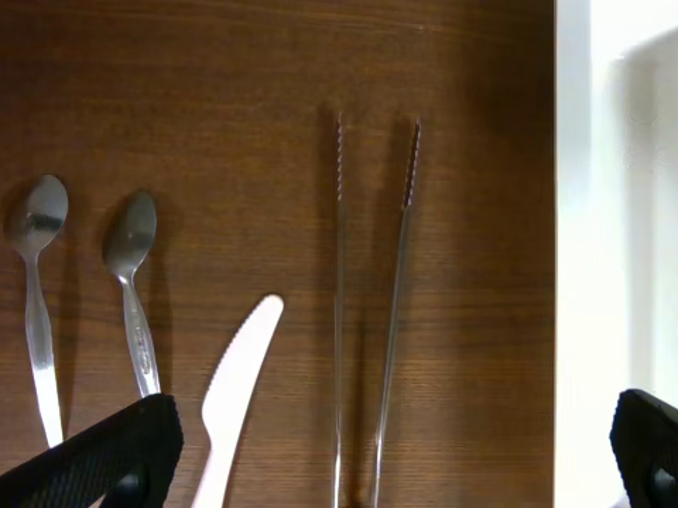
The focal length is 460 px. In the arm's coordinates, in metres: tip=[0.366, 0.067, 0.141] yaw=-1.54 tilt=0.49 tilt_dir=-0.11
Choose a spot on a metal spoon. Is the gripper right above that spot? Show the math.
Metal spoon: pixel (133, 232)
Spot straight below the gripper: (376, 327)
Gap right in the picture ≈ -0.126 m
Gap up in the picture ≈ 0.049 m
Picture right, in the arm's axes = (cos(yaw), sin(yaw)) = (cos(-1.54), sin(-1.54)) = (0.031, -1.000)
Picture up, in the arm's axes = (-sin(yaw), cos(yaw)) = (1.000, 0.031)
Move = gap right · picture right + gap up · picture up = -0.126 · (0.031, -1.000) + 0.049 · (1.000, 0.031) = (0.045, 0.128) m
New position = tip + move = (0.366, 0.067) + (0.045, 0.128) = (0.411, 0.195) m
Length of the move = √(0.045² + 0.128²) = 0.136 m
Lined up (within 0.02 m)? 0.136 ≥ 0.02, so no
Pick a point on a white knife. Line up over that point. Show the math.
White knife: pixel (230, 390)
Spot straight below the gripper: (376, 327)
Gap right in the picture ≈ -0.075 m
Gap up in the picture ≈ -0.033 m
Picture right, in the arm's axes = (cos(yaw), sin(yaw)) = (cos(-1.54), sin(-1.54)) = (0.031, -1.000)
Picture up, in the arm's axes = (-sin(yaw), cos(yaw)) = (1.000, 0.031)
Move = gap right · picture right + gap up · picture up = -0.075 · (0.031, -1.000) + (-0.033) · (1.000, 0.031) = (-0.035, 0.074) m
New position = tip + move = (0.366, 0.067) + (-0.035, 0.074) = (0.331, 0.141) m
Length of the move = √((-0.035)² + 0.074²) = 0.082 m
Lined up before moving (within 0.02 m)? 0.082 ≥ 0.02, so no
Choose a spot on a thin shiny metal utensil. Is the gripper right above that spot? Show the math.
Thin shiny metal utensil: pixel (36, 220)
Spot straight below the gripper: (376, 327)
Gap right in the picture ≈ -0.172 m
Gap up in the picture ≈ 0.054 m
Picture right, in the arm's axes = (cos(yaw), sin(yaw)) = (cos(-1.54), sin(-1.54)) = (0.031, -1.000)
Picture up, in the arm's axes = (-sin(yaw), cos(yaw)) = (1.000, 0.031)
Move = gap right · picture right + gap up · picture up = -0.172 · (0.031, -1.000) + 0.054 · (1.000, 0.031) = (0.049, 0.174) m
New position = tip + move = (0.366, 0.067) + (0.049, 0.174) = (0.415, 0.241) m
Length of the move = √(0.049² + 0.174²) = 0.181 m
Lined up (within 0.02 m)? 0.181 ≥ 0.02, so no
